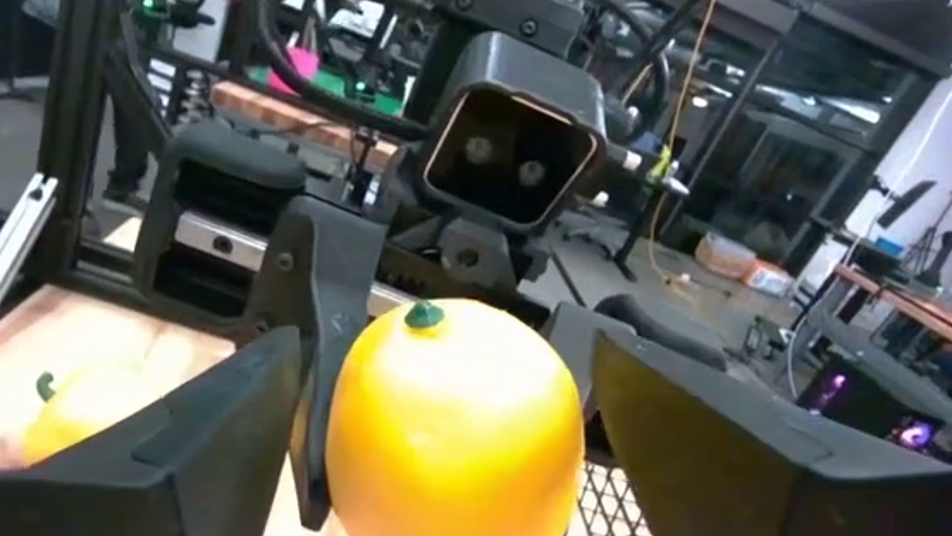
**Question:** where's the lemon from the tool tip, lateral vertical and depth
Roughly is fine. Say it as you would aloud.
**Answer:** two millimetres to the left, zero millimetres down, eighteen millimetres back

